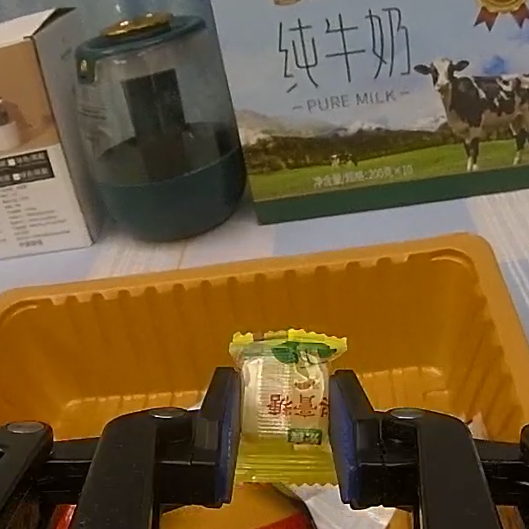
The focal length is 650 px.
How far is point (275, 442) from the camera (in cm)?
13.5
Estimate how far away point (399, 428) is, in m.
0.097
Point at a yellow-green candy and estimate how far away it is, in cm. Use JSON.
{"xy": [286, 402], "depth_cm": 13.9}
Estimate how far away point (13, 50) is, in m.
0.444
